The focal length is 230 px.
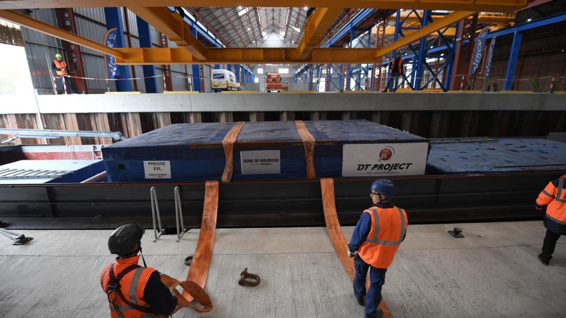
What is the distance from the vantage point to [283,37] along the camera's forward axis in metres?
47.0

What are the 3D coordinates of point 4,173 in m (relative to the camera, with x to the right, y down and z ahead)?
(-5.79, 0.31, 4.85)

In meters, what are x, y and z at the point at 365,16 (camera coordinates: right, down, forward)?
(5.65, -9.76, 15.95)

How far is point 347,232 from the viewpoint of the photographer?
424cm

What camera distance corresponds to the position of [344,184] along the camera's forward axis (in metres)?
4.50

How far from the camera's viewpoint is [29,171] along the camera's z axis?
504 cm

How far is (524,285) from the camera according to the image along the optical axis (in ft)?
9.98

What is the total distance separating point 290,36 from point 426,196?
45749 mm

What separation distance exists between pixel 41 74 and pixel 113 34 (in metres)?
8.59

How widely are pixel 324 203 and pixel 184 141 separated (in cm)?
290

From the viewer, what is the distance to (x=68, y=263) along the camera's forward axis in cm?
340

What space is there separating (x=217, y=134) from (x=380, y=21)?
53.2ft

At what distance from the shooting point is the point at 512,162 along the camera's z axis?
508 cm

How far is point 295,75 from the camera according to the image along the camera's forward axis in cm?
5522

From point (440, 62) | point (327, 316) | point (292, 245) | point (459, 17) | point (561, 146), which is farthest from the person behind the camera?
point (440, 62)

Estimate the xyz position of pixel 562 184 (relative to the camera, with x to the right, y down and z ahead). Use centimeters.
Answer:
(370, 34, 309)

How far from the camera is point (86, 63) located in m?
17.5

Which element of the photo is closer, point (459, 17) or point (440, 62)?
point (459, 17)

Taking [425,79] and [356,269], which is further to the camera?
[425,79]

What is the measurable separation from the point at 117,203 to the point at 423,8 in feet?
20.9

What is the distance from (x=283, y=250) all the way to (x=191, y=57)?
21.4 ft

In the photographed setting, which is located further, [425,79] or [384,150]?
[425,79]

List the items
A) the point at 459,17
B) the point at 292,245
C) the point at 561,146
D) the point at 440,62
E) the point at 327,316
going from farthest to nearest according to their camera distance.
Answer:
the point at 440,62, the point at 561,146, the point at 459,17, the point at 292,245, the point at 327,316
